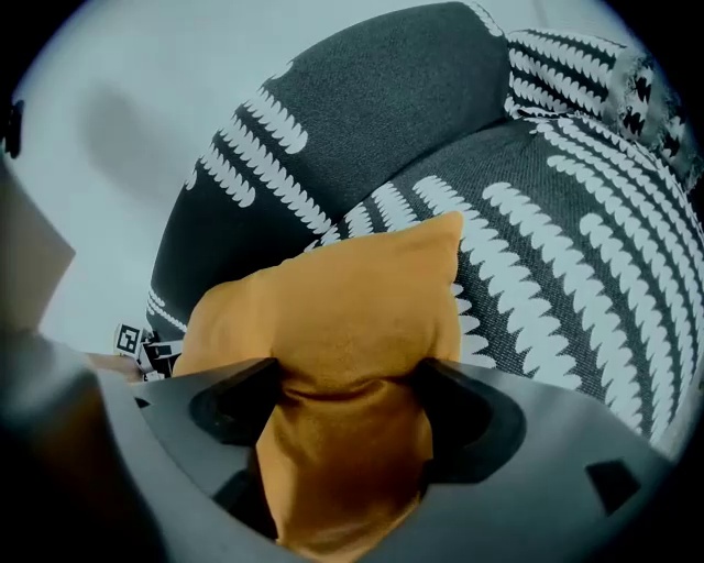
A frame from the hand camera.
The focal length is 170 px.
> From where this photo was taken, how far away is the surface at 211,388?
37 mm
